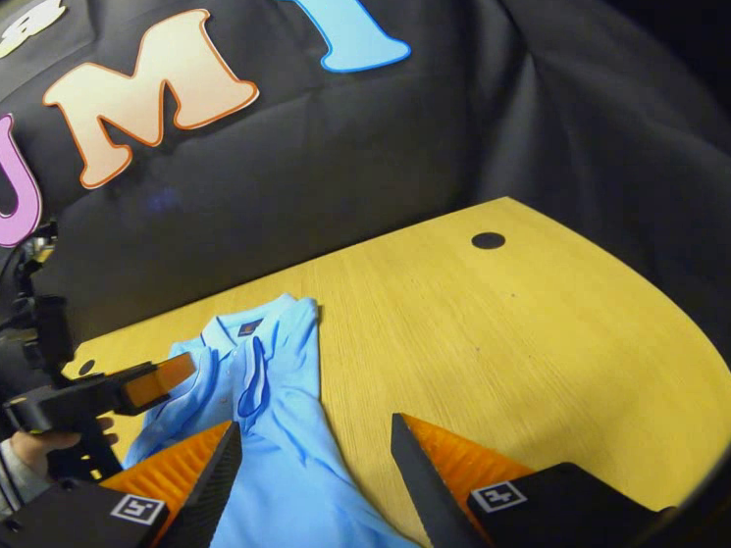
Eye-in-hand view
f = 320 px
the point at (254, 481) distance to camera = 21cm
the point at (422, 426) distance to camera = 13cm
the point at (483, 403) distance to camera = 25cm
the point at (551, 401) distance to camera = 23cm
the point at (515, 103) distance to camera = 53cm
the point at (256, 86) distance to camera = 40cm
